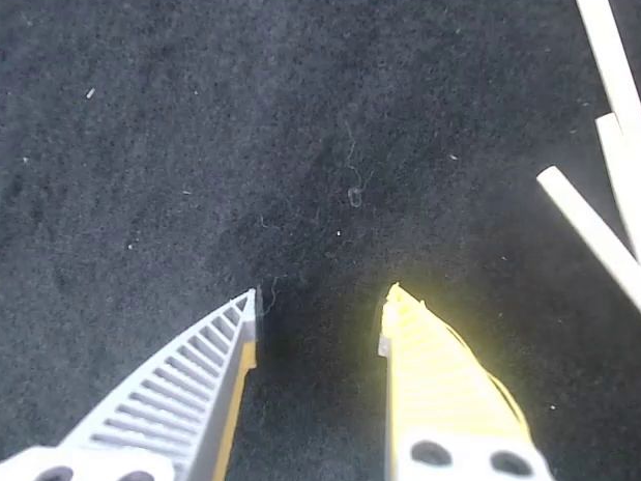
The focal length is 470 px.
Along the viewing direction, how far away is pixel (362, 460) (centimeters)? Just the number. 13.4
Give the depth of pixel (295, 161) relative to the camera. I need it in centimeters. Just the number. 14.1
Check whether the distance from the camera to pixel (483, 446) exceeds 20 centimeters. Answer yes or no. no
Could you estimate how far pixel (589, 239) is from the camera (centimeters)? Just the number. 12.9
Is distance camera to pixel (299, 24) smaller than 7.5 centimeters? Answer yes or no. no
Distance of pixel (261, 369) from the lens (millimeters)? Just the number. 139
